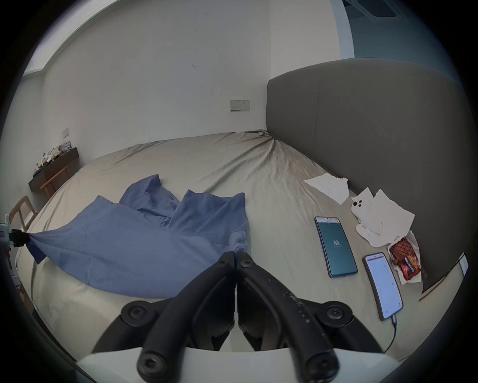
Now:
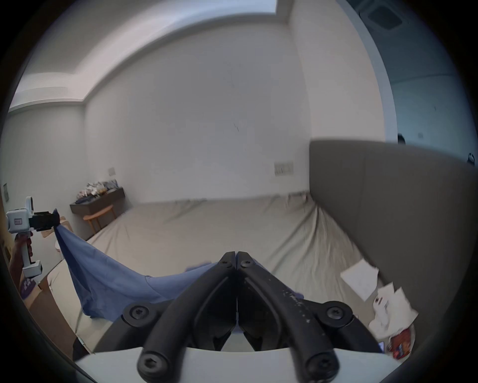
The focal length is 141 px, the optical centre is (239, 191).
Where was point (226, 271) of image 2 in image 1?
on the gripper
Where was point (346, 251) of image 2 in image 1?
[307, 165]
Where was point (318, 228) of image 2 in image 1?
[274, 150]
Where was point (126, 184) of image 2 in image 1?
[80, 144]
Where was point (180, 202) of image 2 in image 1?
[132, 148]
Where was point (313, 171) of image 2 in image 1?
[269, 107]
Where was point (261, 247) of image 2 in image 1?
[211, 162]
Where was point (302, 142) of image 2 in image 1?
[260, 81]
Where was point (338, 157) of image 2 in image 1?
[293, 83]
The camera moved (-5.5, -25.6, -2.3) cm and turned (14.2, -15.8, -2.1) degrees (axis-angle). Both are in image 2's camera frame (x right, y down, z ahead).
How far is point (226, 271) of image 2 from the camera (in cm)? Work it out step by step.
In image 1: it moves with the camera, so can't triangulate
Estimated depth ≈ 7.9 cm
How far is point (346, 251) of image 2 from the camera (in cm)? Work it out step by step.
In image 1: (307, 165)
Lens distortion: too large to triangulate
Estimated depth ≈ 52.0 cm
